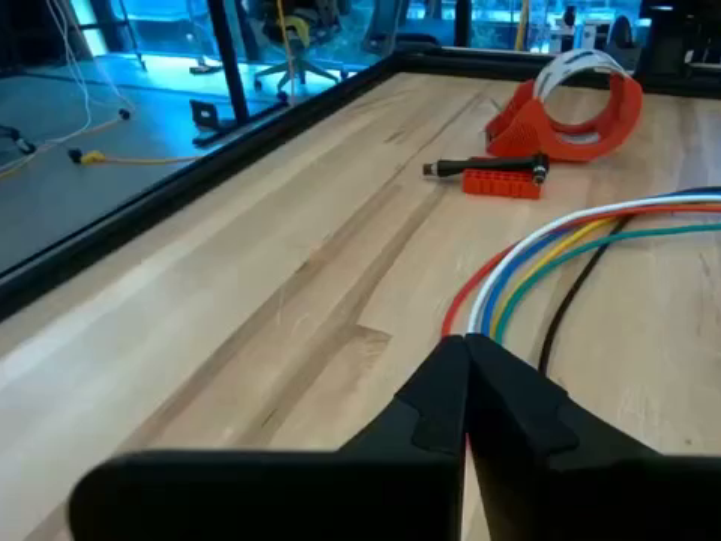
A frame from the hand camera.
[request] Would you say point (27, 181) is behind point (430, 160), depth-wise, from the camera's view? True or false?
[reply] true
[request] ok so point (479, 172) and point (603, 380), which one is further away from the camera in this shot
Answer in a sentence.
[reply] It's point (479, 172).
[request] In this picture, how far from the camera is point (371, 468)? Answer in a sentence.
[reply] It's 1.4 inches away.
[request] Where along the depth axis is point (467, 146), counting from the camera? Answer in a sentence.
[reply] I'd say 19.3 inches.
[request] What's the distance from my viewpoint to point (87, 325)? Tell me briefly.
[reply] Close to 12.5 inches.
